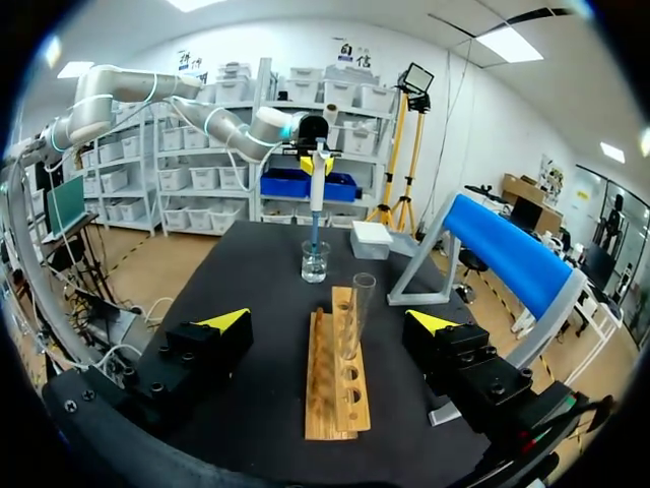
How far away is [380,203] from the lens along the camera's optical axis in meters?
1.958

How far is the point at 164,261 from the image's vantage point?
1.583 meters

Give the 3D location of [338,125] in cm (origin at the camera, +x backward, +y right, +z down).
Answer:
(-186.5, 8.8, -108.3)

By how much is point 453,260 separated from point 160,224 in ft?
10.144

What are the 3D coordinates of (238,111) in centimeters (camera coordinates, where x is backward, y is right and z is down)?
(-183.0, -96.6, -133.9)

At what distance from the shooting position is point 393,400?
24.7cm

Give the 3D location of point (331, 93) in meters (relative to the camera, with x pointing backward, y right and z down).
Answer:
(-1.528, 0.017, -1.236)

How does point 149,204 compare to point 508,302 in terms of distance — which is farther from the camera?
point 149,204

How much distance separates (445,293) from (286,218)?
1742 mm

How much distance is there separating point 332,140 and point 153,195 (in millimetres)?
2264

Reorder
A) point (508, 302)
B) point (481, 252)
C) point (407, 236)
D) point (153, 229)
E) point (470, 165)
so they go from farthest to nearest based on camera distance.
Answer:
point (470, 165) > point (153, 229) > point (508, 302) > point (407, 236) > point (481, 252)

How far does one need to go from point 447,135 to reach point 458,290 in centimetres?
182.1

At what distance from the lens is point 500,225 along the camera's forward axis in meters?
0.229

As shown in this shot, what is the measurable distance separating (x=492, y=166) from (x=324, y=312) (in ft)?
10.575

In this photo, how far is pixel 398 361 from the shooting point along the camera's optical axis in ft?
1.036

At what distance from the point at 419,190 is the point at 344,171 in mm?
958

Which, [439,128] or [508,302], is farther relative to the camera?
[439,128]

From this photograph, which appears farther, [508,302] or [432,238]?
[508,302]

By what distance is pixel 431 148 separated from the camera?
2199mm

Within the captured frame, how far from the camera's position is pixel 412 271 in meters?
0.415

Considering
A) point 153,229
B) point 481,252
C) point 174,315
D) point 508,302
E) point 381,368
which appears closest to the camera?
point 481,252

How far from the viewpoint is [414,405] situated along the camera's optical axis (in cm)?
23.4

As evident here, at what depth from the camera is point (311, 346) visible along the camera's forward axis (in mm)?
325
